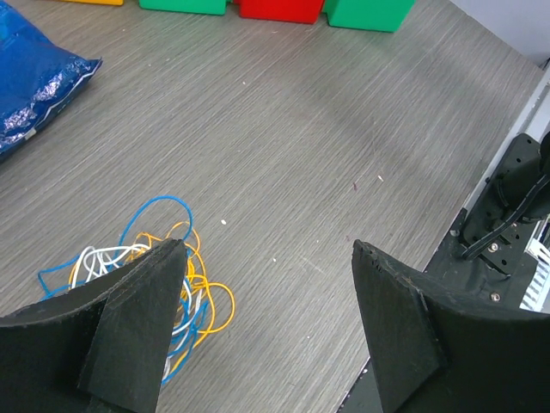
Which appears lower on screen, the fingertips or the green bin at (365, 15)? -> In the image, the fingertips appear lower than the green bin at (365, 15).
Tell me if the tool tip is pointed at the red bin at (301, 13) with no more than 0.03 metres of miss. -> No.
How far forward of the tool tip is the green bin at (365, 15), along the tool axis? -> Approx. 396 millimetres.
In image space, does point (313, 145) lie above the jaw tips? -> Yes.
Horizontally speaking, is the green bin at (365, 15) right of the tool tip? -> Yes.
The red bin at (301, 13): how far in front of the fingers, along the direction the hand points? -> 386 millimetres more.
